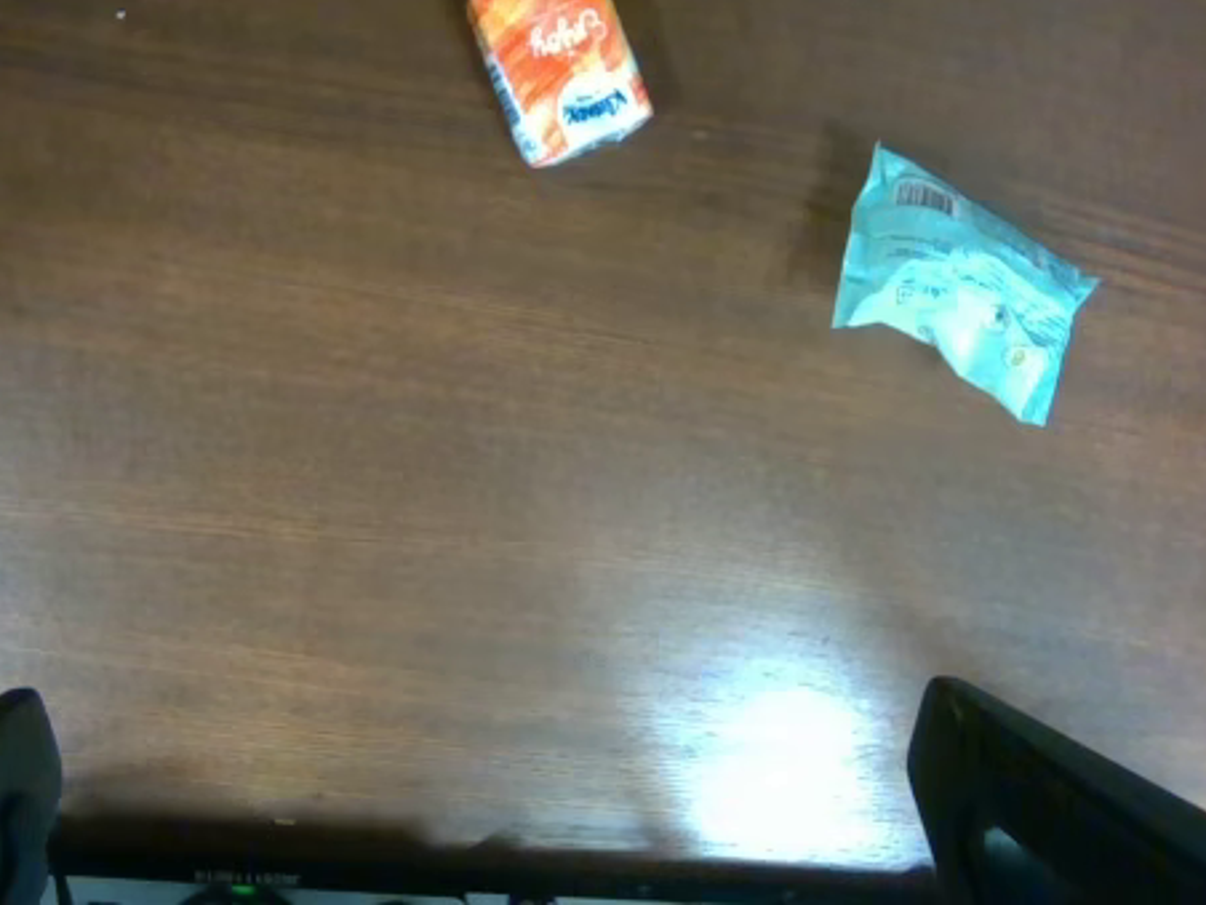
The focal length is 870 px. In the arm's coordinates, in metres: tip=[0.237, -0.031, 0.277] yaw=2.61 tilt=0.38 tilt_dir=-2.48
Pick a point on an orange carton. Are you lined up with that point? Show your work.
Orange carton: at (545, 20)
Going straight down, the gripper lands at: (391, 436)
Error right in the image ≈ 0.059 m
Error up in the image ≈ 0.168 m
Image right, in the arm's axes = (cos(yaw), sin(yaw)) = (cos(2.61), sin(2.61)) = (-0.862, 0.507)
Image up, in the arm's axes = (-sin(yaw), cos(yaw)) = (-0.507, -0.862)
Move = error right × image right + error up × image up = 0.059 × (-0.862, 0.507) + 0.168 × (-0.507, -0.862) = (-0.136, -0.115) m
Goal = tip + move = (0.237, -0.031) + (-0.136, -0.115) = (0.101, -0.146) m
Distance to move = √((-0.136)² + (-0.115)²) = 0.178 m
Lined up (within 0.02 m)? 0.178 ≥ 0.02, so no
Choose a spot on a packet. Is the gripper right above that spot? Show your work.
Packet: at (953, 278)
Going straight down, the gripper lands at: (391, 436)
Error right in the image ≈ 0.241 m
Error up in the image ≈ 0.071 m
Image right, in the arm's axes = (cos(yaw), sin(yaw)) = (cos(2.61), sin(2.61)) = (-0.862, 0.507)
Image up, in the arm's axes = (-sin(yaw), cos(yaw)) = (-0.507, -0.862)
Move = error right × image right + error up × image up = 0.241 × (-0.862, 0.507) + 0.071 × (-0.507, -0.862) = (-0.244, 0.061) m
Goal = tip + move = (0.237, -0.031) + (-0.244, 0.061) = (-0.007, 0.030) m
Distance to move = √((-0.244)² + 0.061²) = 0.252 m
Lined up (within 0.02 m)? 0.252 ≥ 0.02, so no
